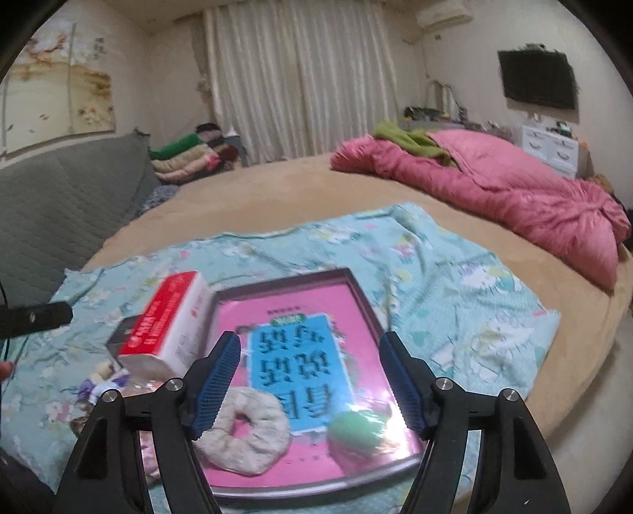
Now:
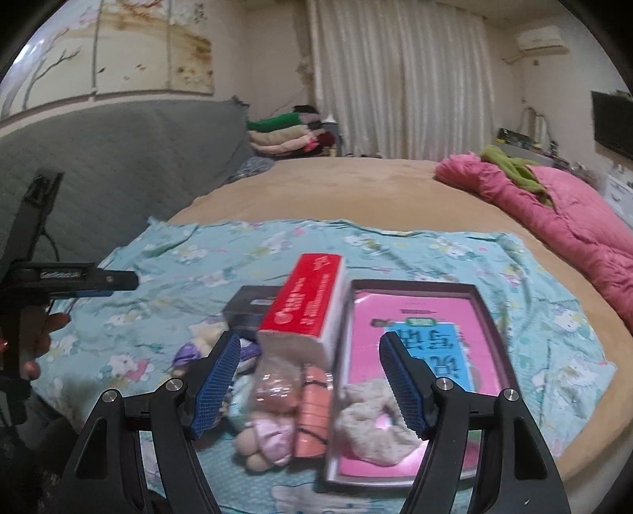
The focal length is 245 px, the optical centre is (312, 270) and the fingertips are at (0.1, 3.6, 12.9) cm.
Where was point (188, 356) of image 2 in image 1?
[84, 389]
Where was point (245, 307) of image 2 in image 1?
[121, 338]
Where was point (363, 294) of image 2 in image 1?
[228, 303]
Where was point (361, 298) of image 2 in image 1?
[226, 308]
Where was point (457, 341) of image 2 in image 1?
[329, 333]
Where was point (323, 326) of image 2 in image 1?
[163, 343]
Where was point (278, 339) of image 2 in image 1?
[133, 362]
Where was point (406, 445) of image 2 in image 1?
[263, 454]
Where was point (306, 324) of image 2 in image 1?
[150, 344]
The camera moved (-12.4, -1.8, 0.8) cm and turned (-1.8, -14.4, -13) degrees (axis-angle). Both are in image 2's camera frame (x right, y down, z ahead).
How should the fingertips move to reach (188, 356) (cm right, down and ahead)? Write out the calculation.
Match in image 1: (84, 389)
Lens distortion: too large to triangulate
Depth ≈ 25.5 cm
Right of the camera ≈ -14.8 cm
Down from the camera ≈ 10.3 cm
Offset = (right, down, depth) − fingertips = (-14.8, 10.3, 25.5) − (0.1, 3.6, 12.9) = (-14.9, 6.7, 12.6) cm
Between the fingers? no
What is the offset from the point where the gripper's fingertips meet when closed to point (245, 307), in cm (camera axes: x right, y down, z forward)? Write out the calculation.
Match in image 1: (121, 338)
Lens distortion: too large to triangulate
Depth ≈ 31.4 cm
Right of the camera ≈ -8.9 cm
Down from the camera ≈ 4.9 cm
Offset = (right, down, depth) − fingertips = (-8.9, 4.9, 31.4) − (0.1, 3.6, 12.9) = (-9.0, 1.3, 18.5) cm
Between the fingers? no
